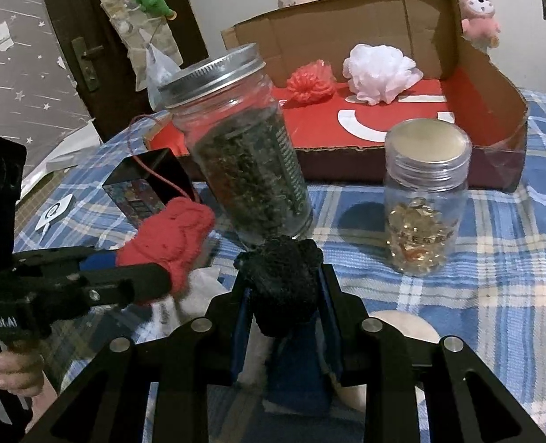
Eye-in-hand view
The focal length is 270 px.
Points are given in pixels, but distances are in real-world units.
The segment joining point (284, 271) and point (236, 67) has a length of 8.7 centimeters.
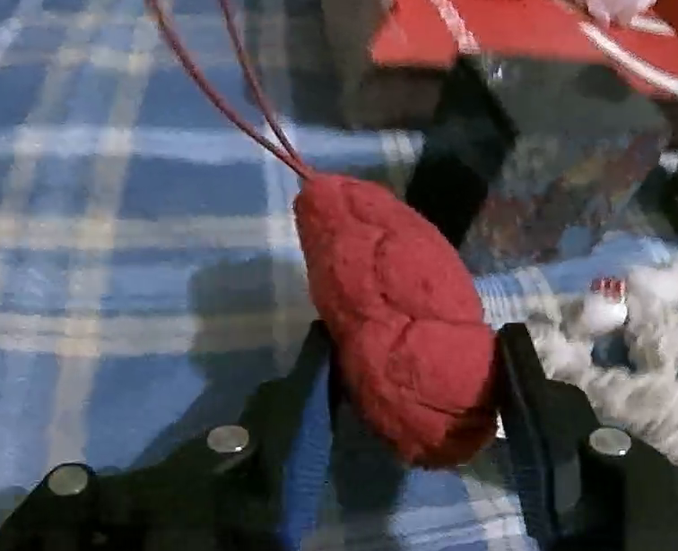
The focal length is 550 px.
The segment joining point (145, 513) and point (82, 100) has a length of 19.4 centimeters.
